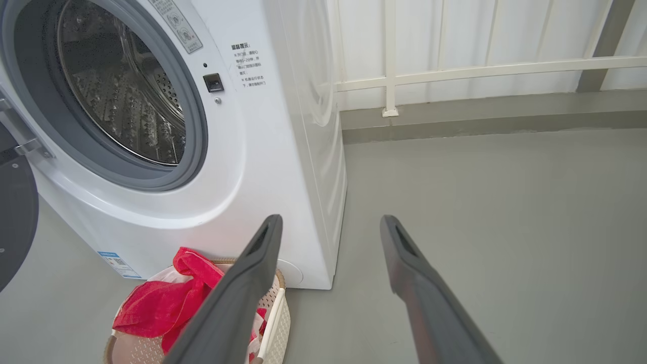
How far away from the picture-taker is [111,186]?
0.476 m

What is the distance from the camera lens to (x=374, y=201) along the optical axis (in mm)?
788

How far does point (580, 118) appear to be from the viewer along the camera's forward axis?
2.984ft

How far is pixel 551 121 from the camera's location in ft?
3.072

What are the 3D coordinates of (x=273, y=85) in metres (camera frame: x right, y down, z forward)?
(-0.061, -0.113, 0.300)

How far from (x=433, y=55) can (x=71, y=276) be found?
156.8 centimetres

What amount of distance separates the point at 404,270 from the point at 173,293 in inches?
21.01

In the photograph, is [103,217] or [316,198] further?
[103,217]

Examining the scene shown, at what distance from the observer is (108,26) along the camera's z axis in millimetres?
516

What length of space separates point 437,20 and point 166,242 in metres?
1.204

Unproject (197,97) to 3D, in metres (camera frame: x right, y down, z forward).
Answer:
(-0.177, -0.114, 0.343)

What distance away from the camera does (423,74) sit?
1.043 m

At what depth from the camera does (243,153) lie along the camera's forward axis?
369mm

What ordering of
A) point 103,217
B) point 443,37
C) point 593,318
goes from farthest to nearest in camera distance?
point 443,37, point 103,217, point 593,318

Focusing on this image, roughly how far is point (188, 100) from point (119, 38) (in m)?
0.420

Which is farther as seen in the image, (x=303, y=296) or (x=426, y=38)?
(x=426, y=38)

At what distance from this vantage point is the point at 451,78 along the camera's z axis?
3.410 feet

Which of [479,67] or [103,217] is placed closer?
[103,217]

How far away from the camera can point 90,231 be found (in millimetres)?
554

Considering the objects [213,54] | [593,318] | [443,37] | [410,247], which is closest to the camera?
[410,247]

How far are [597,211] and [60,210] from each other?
50.79 inches

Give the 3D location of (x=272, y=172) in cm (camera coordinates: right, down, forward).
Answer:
(-7.6, -1.0, 37.3)

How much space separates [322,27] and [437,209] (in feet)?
1.845
